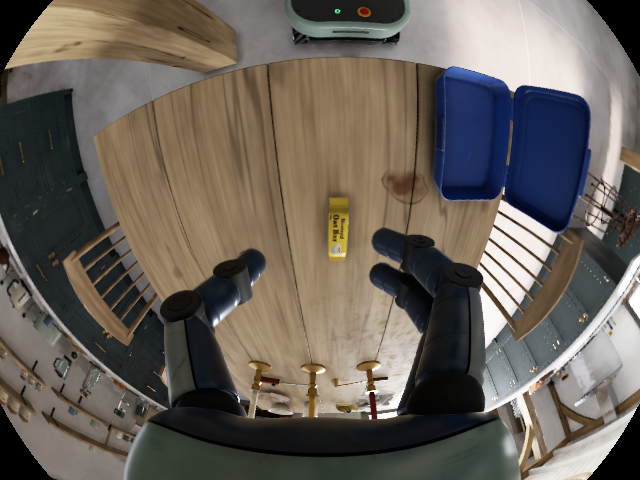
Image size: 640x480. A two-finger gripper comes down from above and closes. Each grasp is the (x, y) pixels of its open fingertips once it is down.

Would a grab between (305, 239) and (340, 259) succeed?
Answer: No

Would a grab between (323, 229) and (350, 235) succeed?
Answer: Yes

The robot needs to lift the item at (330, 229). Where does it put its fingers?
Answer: [[322, 230], [352, 230]]

